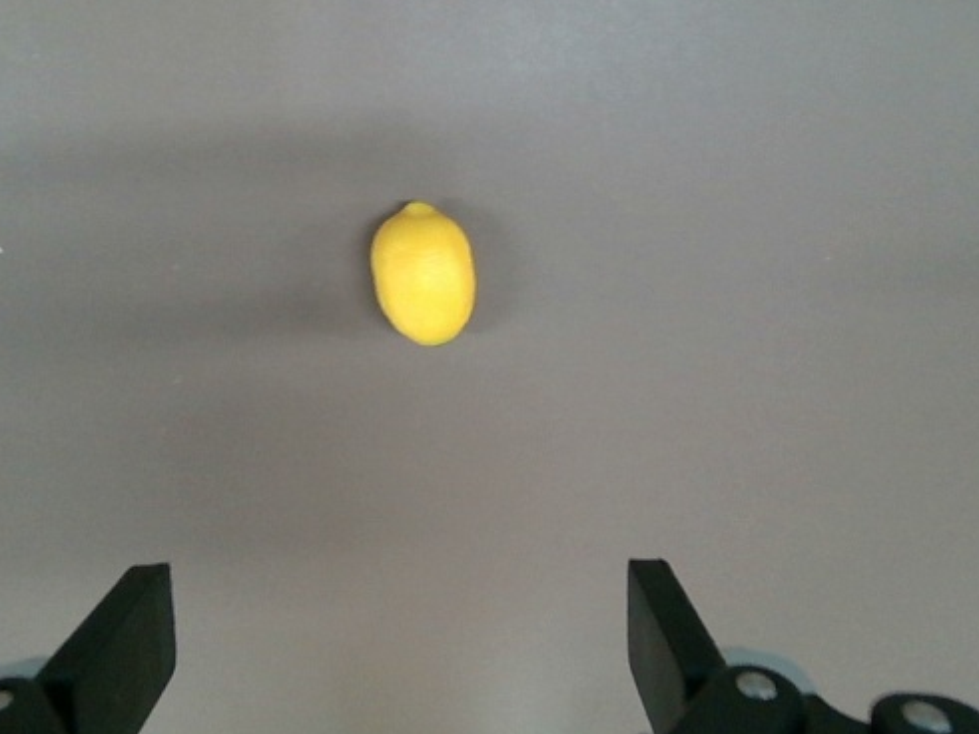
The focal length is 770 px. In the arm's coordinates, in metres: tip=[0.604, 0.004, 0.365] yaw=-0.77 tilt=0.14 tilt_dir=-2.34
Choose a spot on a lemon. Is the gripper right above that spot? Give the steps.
Lemon: pixel (421, 256)
Spot straight below the gripper: (427, 264)
Offset right in the picture ≈ -0.003 m
Offset up in the picture ≈ 0.005 m
Picture right, in the arm's axes = (cos(yaw), sin(yaw)) = (cos(-0.77), sin(-0.77)) = (0.718, -0.696)
Picture up, in the arm's axes = (-sin(yaw), cos(yaw)) = (0.696, 0.718)
Move = offset right × picture right + offset up × picture up = -0.003 × (0.718, -0.696) + 0.005 × (0.696, 0.718) = (0.001, 0.006) m
Goal = tip + move = (0.604, 0.004) + (0.001, 0.006) = (0.605, 0.010) m
Length of the move = √(0.001² + 0.006²) = 0.006 m
Lined up (within 0.02 m)? 0.006 < 0.02, so yes
